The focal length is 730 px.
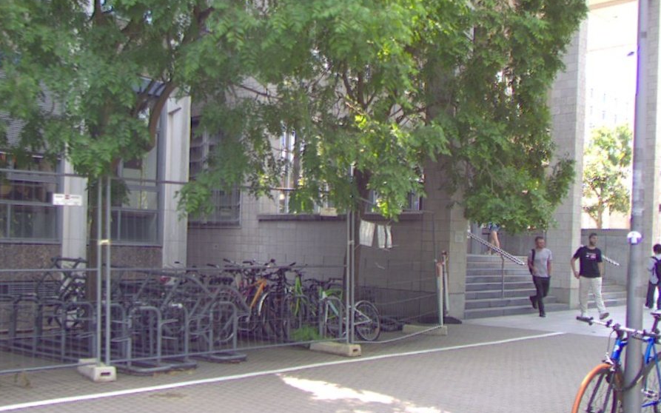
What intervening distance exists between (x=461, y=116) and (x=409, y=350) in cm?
297

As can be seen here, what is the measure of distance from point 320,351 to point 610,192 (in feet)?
115

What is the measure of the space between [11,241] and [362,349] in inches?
323

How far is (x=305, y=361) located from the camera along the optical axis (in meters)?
8.54

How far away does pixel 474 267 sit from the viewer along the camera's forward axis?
18778mm

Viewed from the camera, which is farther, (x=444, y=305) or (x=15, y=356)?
(x=444, y=305)

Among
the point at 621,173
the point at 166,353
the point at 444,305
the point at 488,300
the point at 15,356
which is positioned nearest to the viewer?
the point at 15,356

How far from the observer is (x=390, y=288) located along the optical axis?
15.9 metres

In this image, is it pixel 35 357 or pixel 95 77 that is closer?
pixel 95 77

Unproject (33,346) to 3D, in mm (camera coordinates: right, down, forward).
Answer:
(-3589, 1637, 8436)

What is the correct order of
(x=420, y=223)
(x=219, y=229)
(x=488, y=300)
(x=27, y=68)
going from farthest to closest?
(x=219, y=229) > (x=488, y=300) > (x=420, y=223) > (x=27, y=68)

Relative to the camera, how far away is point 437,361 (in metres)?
8.93

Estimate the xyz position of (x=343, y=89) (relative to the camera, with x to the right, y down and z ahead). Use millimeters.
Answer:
(128, -1260, 8524)

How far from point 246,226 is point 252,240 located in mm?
403

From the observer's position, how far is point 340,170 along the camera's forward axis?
8.78m

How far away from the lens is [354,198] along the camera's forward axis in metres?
9.21

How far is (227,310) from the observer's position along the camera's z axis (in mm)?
9124

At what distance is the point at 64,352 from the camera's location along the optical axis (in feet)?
28.8

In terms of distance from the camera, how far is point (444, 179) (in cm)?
1515

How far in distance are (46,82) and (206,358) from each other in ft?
11.7

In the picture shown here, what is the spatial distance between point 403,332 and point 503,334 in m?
1.54

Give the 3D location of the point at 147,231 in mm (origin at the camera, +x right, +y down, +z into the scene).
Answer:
(-4387, 563, 17296)
